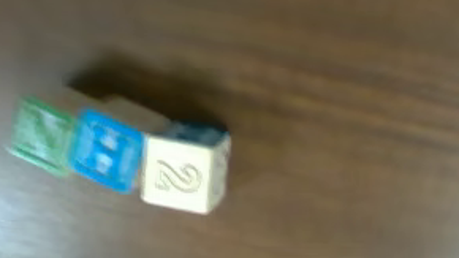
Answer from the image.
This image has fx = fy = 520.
### What gripper opening do I need for the green block? Roughly is fine.
That'd be about 1 inch.

### Range to the green block? Roughly is fine.
Estimated at 9 inches.

